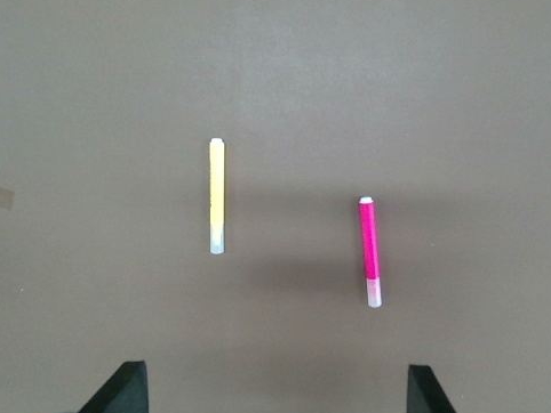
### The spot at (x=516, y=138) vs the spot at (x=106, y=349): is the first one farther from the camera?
no

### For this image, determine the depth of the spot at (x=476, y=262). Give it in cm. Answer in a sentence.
From the lens, the spot at (x=476, y=262) is about 50.6 cm away.

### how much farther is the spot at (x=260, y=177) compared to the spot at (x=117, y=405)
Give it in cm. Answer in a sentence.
The difference in camera distance, the spot at (x=260, y=177) minus the spot at (x=117, y=405), is 38.2 cm.

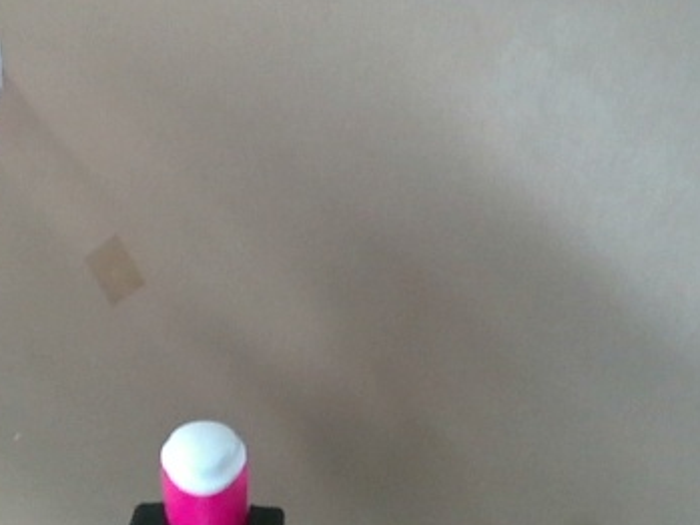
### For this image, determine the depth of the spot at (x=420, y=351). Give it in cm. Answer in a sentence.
From the lens, the spot at (x=420, y=351) is about 35.9 cm away.

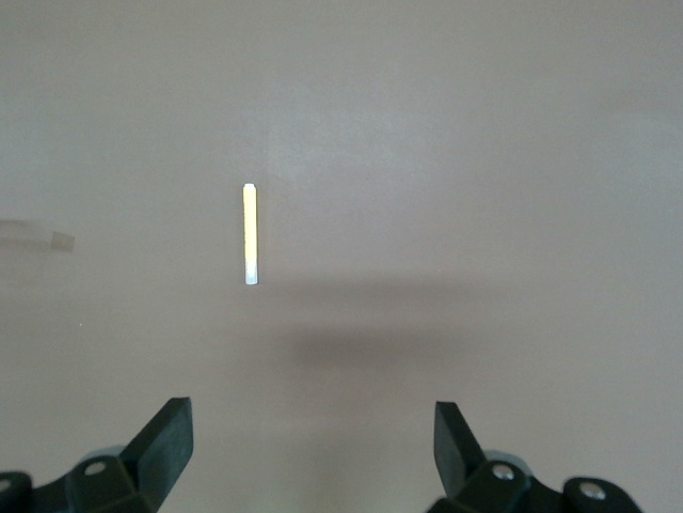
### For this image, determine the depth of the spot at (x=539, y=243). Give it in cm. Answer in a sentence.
From the lens, the spot at (x=539, y=243) is about 55.6 cm away.

